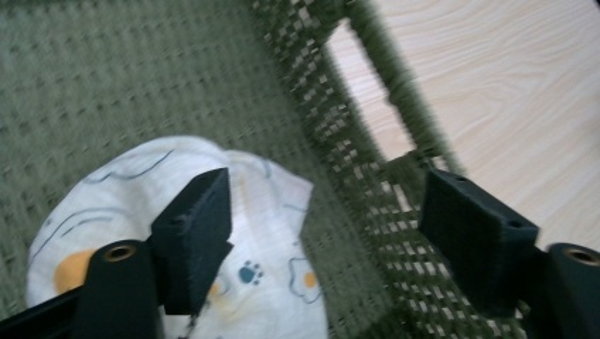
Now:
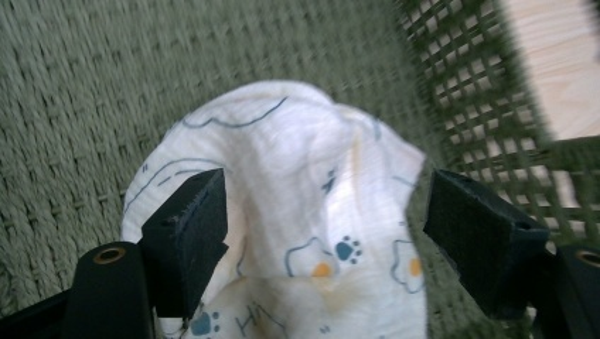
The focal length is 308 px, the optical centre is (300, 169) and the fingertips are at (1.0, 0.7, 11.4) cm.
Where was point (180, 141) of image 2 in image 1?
[81, 196]
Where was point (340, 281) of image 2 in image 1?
[242, 301]
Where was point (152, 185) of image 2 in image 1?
[55, 237]
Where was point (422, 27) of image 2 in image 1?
[297, 83]
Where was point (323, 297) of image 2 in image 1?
[223, 316]
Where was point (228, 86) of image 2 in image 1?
[134, 144]
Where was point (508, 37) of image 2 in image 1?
[344, 89]
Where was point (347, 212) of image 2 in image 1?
[245, 240]
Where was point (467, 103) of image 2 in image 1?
[336, 139]
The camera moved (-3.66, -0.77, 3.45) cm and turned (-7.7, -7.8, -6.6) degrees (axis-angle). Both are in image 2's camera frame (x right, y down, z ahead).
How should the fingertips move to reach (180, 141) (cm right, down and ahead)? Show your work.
Match in image 1: (81, 196)
Lens distortion: small
Corrected for the turn = (81, 196) rotated by (7.7, 7.8, 6.6) degrees = (139, 133)
Parallax in x = 139 - 180 = -41 px
Pixels from centre = 139 - 300 = -161 px
Depth = (focal length · move right - pixels from centre · move ahead) / parallax = (308 · (-3.66) - (-161) · 3.45) / (-41) = (-1127.28 - (-555.45)) / (-41) = -571.83 / (-41) = 13.9 cm
Right of the camera = (x - centre x) · depth / focal length = (180 - 300) · 13.9 / 308 = -5.4 cm
Down from the camera = (y - centre y) · depth / focal length = (141 - 169) · 13.9 / 308 = -1.3 cm
Offset = (right, down, depth) - fingertips = (-5.4, -1.3, 13.9) - (1.0, 0.7, 11.4) = (-6.4, -2.0, 2.5) cm
Would the fingertips close on that exact spot? no
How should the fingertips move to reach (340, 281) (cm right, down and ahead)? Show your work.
Match in image 1: (242, 301)
Lens distortion: small
Corrected for the turn = (242, 301) rotated by (7.7, 7.8, 6.6) degrees = (275, 248)
Parallax in x = 275 - 340 = -65 px
Pixels from centre = 275 - 300 = -25 px
Depth = (focal length · move right - pixels from centre · move ahead) / parallax = (308 · (-3.66) - (-25) · 3.45) / (-65) = (-1127.28 - (-86.25)) / (-65) = -1041.03 / (-65) = 16.0 cm
Right of the camera = (x - centre x) · depth / focal length = (340 - 300) · 16.0 / 308 = 2.1 cm
Down from the camera = (y - centre y) · depth / focal length = (281 - 169) · 16.0 / 308 = 5.8 cm
Offset = (right, down, depth) - fingertips = (2.1, 5.8, 16.0) - (1.0, 0.7, 11.4) = (1.1, 5.1, 4.6) cm
Would the fingertips close on that exact spot? no
